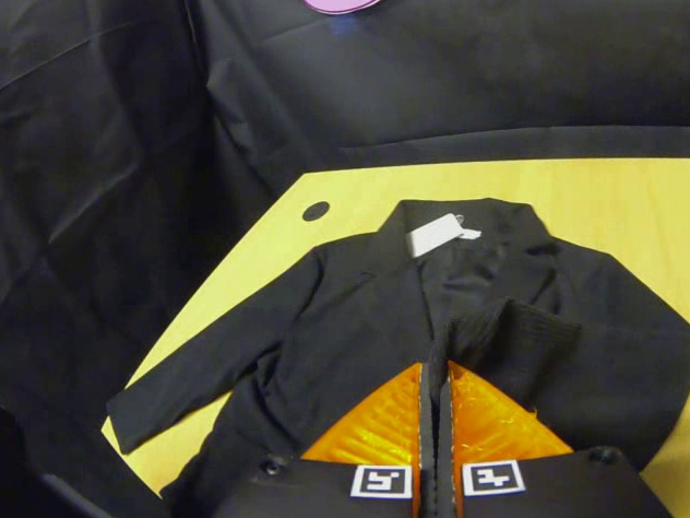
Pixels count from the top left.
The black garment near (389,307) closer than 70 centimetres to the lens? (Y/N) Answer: Y
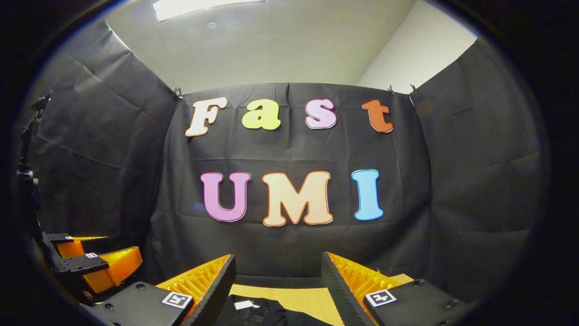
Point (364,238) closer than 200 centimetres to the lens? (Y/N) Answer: Y
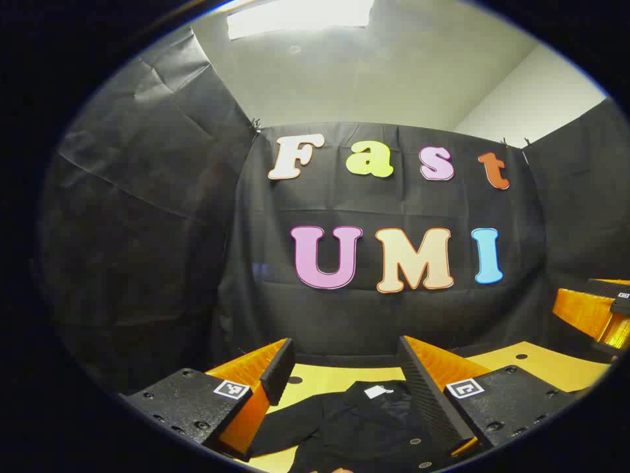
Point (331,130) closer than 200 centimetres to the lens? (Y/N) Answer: Y
